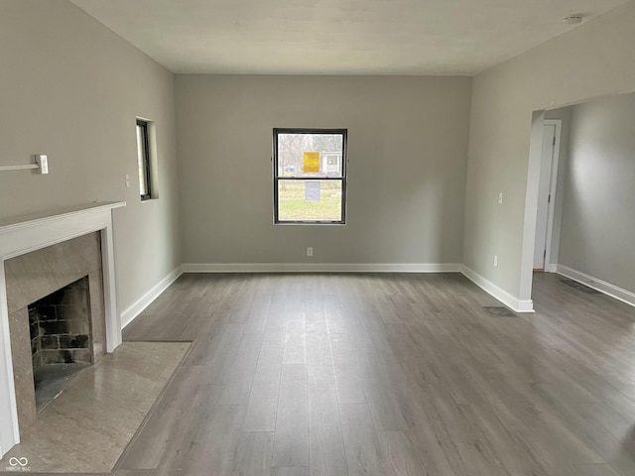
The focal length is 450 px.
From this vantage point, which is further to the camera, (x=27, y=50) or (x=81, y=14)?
(x=81, y=14)

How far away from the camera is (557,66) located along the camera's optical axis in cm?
399

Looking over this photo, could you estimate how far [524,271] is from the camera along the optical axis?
4.64 metres

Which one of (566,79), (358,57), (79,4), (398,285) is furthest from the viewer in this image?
(398,285)

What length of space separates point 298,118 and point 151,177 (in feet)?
6.73

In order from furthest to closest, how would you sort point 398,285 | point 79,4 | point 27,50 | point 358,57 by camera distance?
point 398,285 → point 358,57 → point 79,4 → point 27,50

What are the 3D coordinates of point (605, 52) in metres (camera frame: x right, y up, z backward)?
(2.15, 1.39, -3.35)

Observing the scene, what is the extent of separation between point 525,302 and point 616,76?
2330mm

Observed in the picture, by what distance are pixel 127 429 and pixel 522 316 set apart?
147 inches

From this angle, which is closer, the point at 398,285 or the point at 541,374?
the point at 541,374

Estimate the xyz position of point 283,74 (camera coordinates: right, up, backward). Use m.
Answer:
(-0.45, 2.13, -5.86)

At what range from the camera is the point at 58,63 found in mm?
3031

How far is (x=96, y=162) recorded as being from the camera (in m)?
3.61

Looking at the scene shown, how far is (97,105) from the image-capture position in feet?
11.9

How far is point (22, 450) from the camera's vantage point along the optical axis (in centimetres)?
235

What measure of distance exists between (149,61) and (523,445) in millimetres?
4864

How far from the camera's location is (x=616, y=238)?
17.1 ft

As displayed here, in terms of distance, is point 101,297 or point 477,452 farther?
point 101,297

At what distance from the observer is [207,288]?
5.48 m

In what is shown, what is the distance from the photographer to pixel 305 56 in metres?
4.78

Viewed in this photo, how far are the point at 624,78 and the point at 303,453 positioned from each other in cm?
329

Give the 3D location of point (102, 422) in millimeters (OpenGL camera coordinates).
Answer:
(-1259, -1084, -2629)

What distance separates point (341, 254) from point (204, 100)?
2766 millimetres
